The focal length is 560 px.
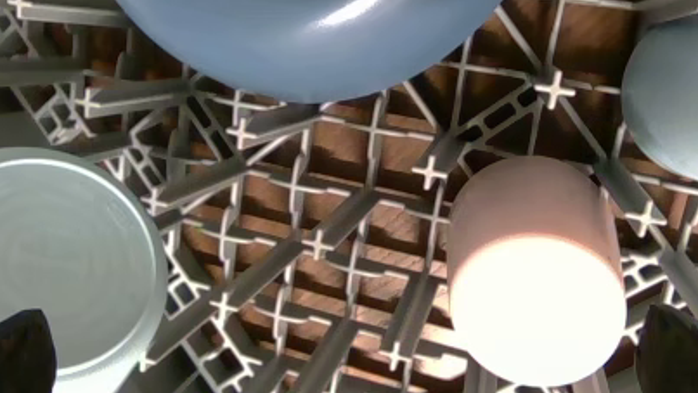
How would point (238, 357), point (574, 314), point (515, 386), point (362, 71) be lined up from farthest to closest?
point (238, 357) → point (515, 386) → point (362, 71) → point (574, 314)

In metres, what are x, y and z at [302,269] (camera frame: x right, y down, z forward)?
(-0.027, 0.042, 0.333)

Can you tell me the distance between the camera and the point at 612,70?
25.7 cm

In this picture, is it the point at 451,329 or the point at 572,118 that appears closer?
the point at 572,118

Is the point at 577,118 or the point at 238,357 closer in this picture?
the point at 577,118

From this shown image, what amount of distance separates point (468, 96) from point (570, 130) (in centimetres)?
5.0

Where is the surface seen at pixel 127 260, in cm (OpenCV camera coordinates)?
(-8.8, 2.5, 22.5)

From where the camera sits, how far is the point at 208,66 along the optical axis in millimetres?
216

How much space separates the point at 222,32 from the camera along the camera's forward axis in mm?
199

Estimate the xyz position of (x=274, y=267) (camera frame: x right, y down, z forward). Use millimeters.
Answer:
(-36, 34, 280)

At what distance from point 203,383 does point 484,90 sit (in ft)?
0.787

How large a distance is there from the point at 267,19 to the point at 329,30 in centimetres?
2.2

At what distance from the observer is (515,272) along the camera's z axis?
185 millimetres

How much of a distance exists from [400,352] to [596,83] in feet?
0.498

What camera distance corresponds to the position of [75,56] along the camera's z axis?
12.78 inches

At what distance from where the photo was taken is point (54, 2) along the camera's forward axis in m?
0.250

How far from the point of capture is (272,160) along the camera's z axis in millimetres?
312

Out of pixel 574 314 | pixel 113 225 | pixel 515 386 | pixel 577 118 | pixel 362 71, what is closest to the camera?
pixel 574 314

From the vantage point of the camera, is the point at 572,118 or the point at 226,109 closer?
the point at 572,118

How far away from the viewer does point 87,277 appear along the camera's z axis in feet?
0.695

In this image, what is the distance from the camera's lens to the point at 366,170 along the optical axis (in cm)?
30.4

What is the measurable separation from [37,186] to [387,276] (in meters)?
0.180

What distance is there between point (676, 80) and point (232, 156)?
21.7 cm
